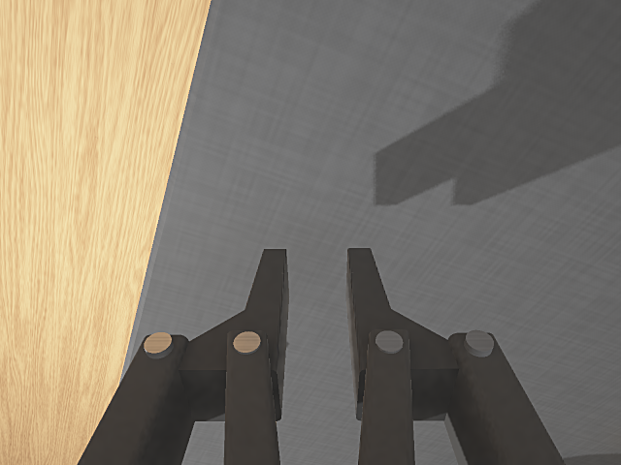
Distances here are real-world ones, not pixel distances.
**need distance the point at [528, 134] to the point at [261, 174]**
6.2 cm

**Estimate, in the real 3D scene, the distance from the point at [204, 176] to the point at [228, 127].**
1.5 cm

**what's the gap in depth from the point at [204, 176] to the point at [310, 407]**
6.5 cm

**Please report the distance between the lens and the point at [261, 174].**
10.9 cm

